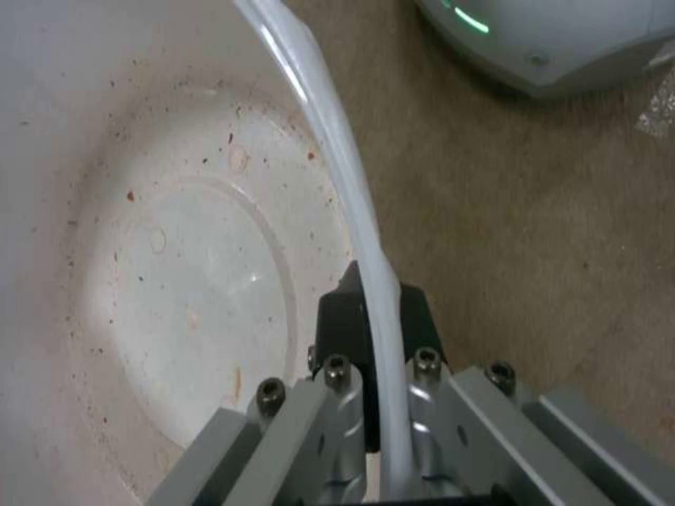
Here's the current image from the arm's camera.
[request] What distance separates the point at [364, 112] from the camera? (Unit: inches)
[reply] around 29.2 inches
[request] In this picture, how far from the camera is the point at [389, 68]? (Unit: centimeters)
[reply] around 71.3 centimeters
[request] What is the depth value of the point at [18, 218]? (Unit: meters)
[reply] around 0.181 meters
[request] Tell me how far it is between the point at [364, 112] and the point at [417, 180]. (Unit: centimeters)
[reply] around 16.2 centimeters
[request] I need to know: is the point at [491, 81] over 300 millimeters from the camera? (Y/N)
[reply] Y
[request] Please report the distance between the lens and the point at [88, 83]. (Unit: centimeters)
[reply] around 17.3 centimeters
